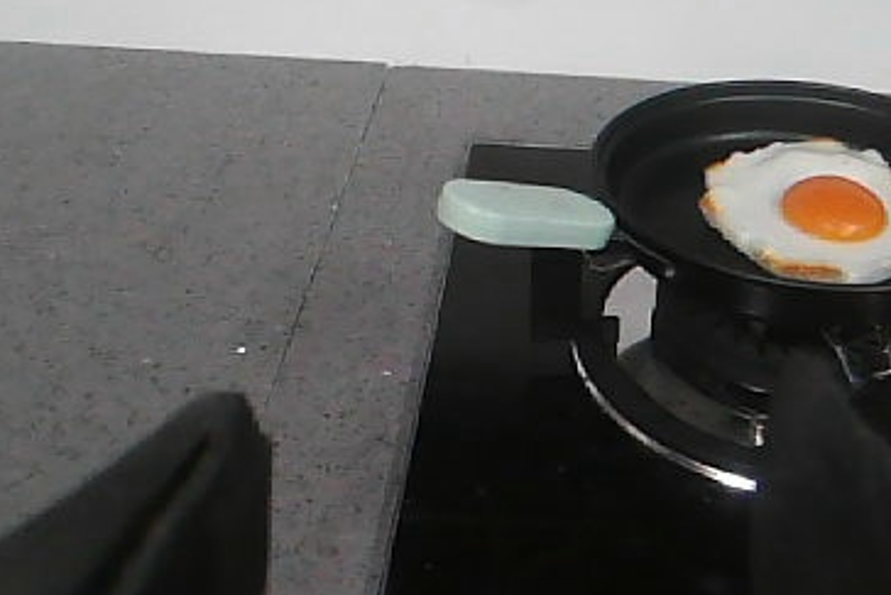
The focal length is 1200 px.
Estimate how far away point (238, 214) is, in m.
0.593
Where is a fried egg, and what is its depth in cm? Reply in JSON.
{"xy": [818, 209], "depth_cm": 46.1}
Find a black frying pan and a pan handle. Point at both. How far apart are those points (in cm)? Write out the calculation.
Black frying pan: at (654, 153), depth ≈ 50.0 cm
Pan handle: at (480, 209), depth ≈ 37.9 cm
Gap across the image ≈ 7.1 cm
Depth gap = 50.0 - 37.9 = 12.1 cm
Distance = √(gap across the image² + depth gap²) = √(7.1² + 12.1²) = 14.0 cm
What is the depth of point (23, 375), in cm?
48.5
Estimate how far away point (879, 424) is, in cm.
41.4
